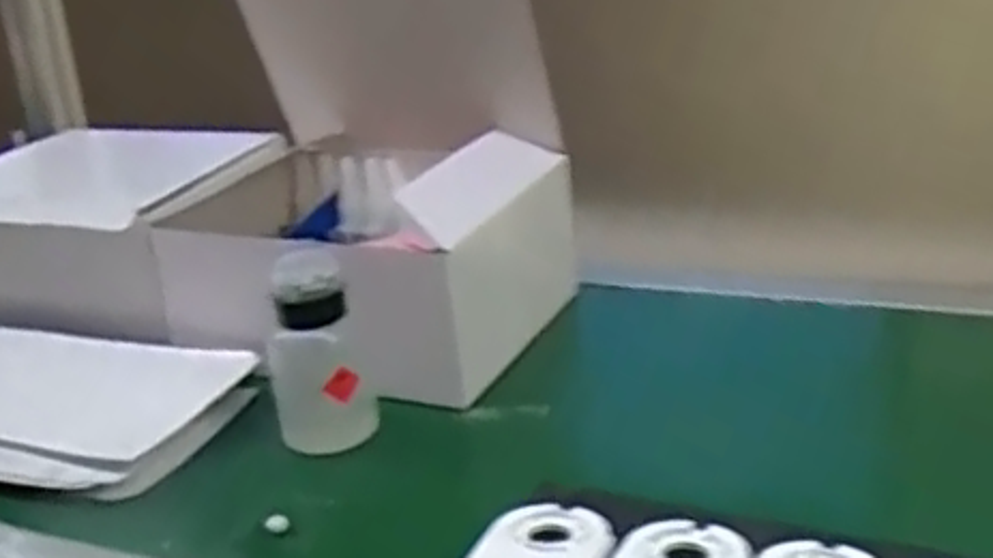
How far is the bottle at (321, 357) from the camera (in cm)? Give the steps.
Opposite edges: (294, 249), (337, 454)
Physical size ≈ 13.0 cm
Apparent size = √((337 − 294)² + (454 − 249)²) = 209 px
Focal length ≈ 1210 px
Distance = focal length × physical size ÷ apparent size = 1210 × 13.0 ÷ 209 = 75.3 cm
